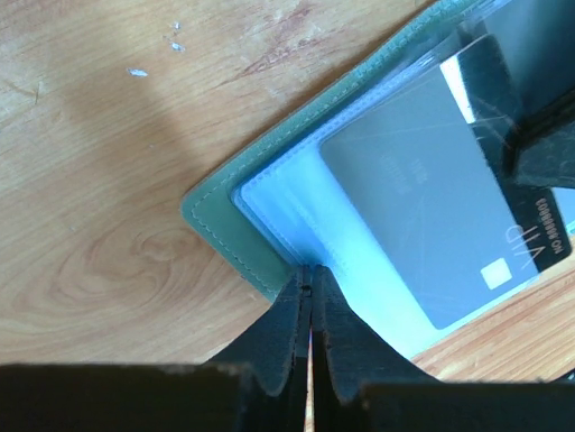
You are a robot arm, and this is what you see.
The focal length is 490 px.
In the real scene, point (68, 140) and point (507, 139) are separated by 4.7 inches, point to point.
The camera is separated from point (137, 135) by 4.8 inches.
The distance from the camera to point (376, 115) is 5.1 inches.
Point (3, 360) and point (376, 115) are 4.8 inches apart.
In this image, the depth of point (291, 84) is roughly 5.0 inches.
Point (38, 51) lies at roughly 4.2 inches from the camera.
